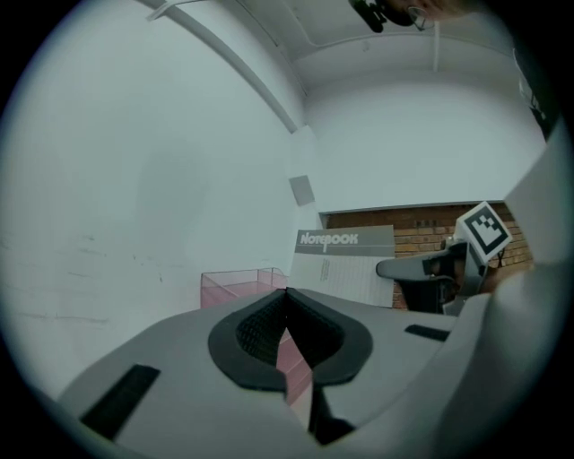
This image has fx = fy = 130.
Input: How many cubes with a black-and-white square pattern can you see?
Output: There is one.
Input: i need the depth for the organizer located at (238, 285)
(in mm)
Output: Around 433 mm.
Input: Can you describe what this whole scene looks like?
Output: This is a wide, rounded view from a gripper in a room with tall white walls and a patch of exposed brick. A pink mesh organizer sits beyond the gripper's dark fingers, with a grey and white notebook standing near it. On the right is another gripper-like device carrying a cube with a black-and-white pattern.
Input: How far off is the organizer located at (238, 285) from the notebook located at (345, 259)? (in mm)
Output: roughly 376 mm
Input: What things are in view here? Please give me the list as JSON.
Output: ["gripper with dark fingers", "pink mesh organizer", "notebook", "gripper-like device", "patterned marker cube", "brick wall", "white walls", "ceiling"]
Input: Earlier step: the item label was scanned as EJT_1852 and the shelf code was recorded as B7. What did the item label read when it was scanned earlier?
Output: The item label was scanned as EJT_1852.
